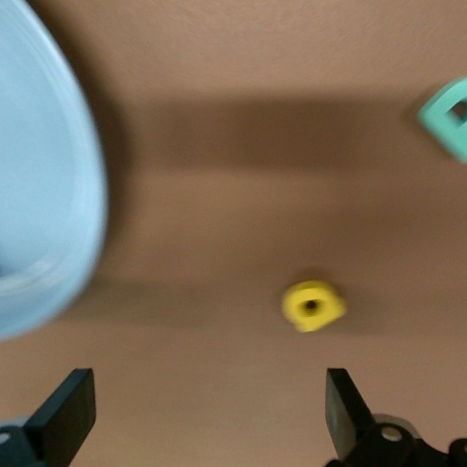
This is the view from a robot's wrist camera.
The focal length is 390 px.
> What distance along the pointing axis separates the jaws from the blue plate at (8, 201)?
approx. 3.1 cm
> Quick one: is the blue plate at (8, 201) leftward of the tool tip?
yes
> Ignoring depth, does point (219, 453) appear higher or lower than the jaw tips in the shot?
lower
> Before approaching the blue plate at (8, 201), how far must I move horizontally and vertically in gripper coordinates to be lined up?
10.0 cm to the left, then 7.3 cm up
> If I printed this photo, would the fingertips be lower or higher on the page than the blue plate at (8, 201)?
lower
